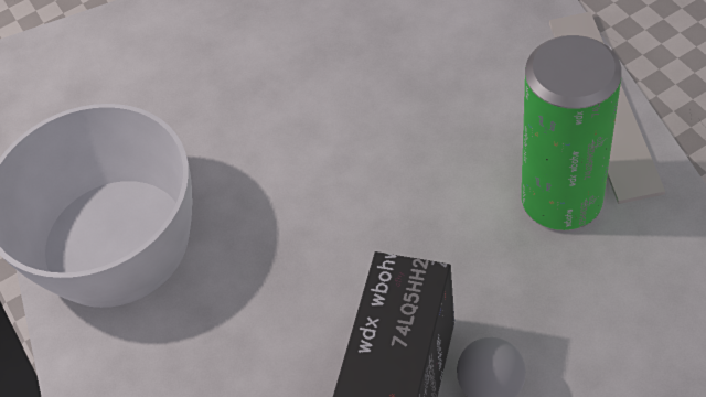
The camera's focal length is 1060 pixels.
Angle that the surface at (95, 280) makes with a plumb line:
7 degrees
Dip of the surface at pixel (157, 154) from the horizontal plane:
76 degrees
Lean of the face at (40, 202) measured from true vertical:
16 degrees
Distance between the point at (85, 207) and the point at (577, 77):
352 mm
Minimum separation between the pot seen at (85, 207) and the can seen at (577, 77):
208 mm
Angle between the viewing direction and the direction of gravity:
35 degrees
